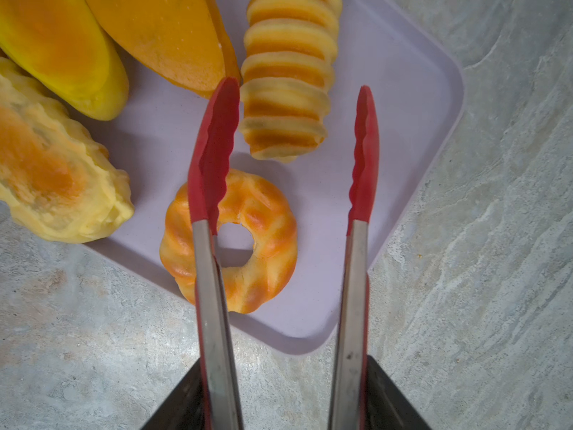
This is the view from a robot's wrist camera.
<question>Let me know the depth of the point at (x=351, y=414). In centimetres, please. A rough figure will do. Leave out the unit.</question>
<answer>7</answer>
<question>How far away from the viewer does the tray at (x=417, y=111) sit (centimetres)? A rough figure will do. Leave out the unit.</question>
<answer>21</answer>
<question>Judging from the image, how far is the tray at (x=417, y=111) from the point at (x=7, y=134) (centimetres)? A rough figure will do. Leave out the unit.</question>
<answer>29</answer>
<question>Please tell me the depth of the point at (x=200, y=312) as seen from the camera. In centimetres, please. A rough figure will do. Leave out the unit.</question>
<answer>8</answer>
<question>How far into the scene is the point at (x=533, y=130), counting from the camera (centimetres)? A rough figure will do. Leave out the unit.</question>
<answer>23</answer>
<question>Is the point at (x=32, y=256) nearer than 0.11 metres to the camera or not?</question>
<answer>nope</answer>
